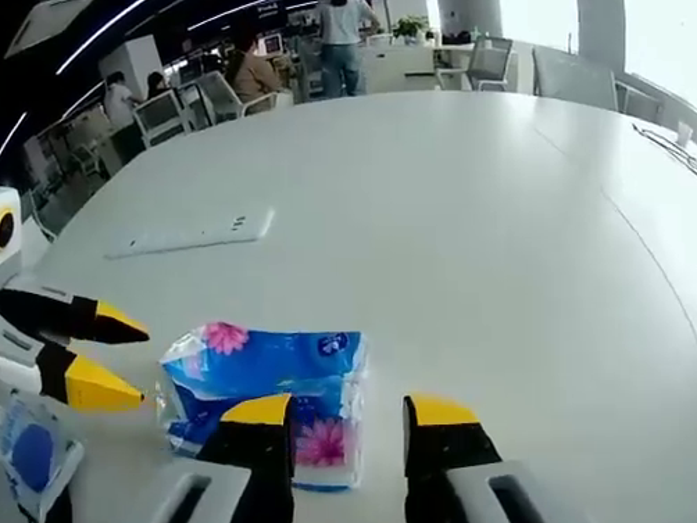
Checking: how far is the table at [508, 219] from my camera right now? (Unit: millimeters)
265 millimeters.
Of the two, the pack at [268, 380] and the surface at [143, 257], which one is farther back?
The surface at [143, 257], by depth.
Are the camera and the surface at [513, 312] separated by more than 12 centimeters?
yes
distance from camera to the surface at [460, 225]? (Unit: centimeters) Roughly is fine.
About 27 centimeters.
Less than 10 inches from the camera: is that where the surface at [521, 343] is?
yes
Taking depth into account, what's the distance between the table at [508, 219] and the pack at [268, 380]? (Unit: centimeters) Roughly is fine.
The distance is about 26 centimeters.
